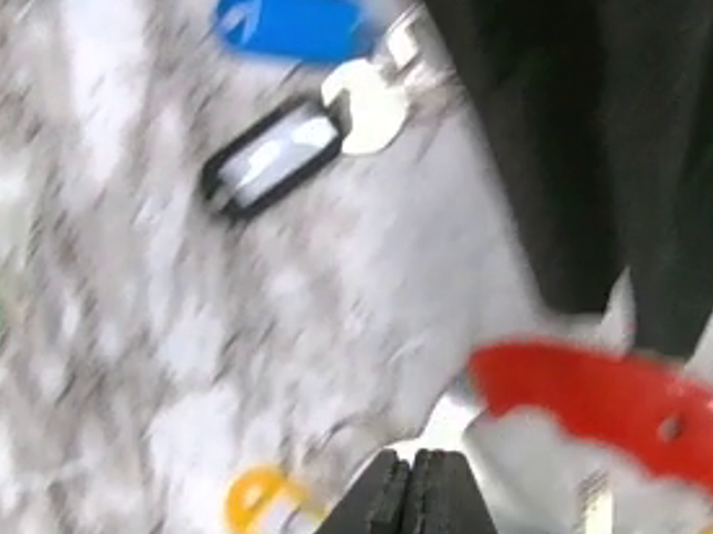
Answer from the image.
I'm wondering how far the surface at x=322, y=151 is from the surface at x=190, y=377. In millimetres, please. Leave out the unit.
74
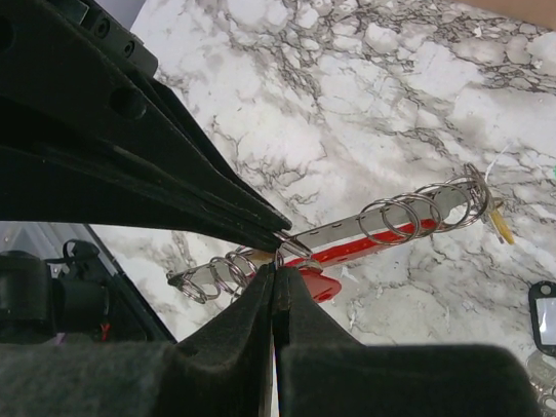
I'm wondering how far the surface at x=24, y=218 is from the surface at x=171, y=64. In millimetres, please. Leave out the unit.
477
